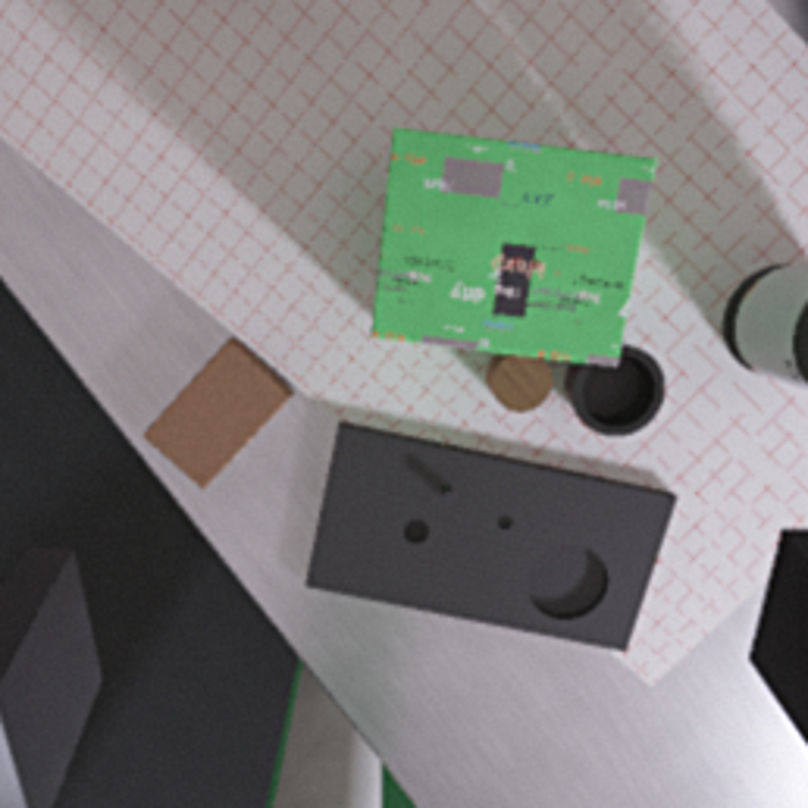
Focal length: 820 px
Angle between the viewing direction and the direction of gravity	11°
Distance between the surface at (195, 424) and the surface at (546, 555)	7.0 in
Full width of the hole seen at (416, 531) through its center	0.5 in
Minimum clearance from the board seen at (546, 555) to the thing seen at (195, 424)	1.0 in
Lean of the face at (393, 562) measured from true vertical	90°
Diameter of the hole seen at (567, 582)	1.5 in
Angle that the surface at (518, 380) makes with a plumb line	90°
